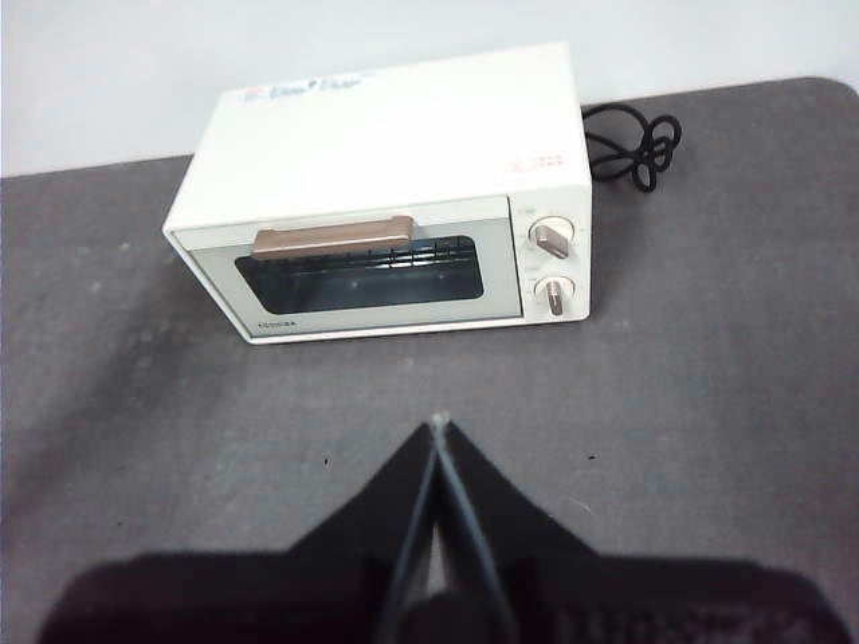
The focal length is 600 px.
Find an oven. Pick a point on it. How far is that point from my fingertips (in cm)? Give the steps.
Where the fingertips would meet: at (439, 436), depth ~ 13.4 cm
Oven: at (389, 149), depth ~ 52.0 cm
Forward = object depth - fingertip depth = 52.0 - 13.4 = 38.6 cm
Right of the fingertips ~ -4.3 cm
Down from the fingertips ~ -17.3 cm
Straight-line distance = sqrt(forward**2 + right**2 + down**2) = sqrt(38.6**2 + (-4.3)**2 + (-17.3)**2) = 42.5 cm
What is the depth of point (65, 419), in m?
0.663
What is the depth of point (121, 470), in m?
0.612
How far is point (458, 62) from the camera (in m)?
0.586
